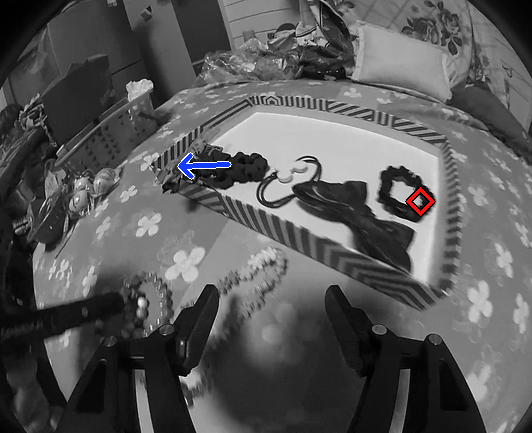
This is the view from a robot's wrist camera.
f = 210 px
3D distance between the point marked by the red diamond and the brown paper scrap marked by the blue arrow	23 cm
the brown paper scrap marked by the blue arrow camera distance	17 cm
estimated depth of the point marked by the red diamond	16 cm
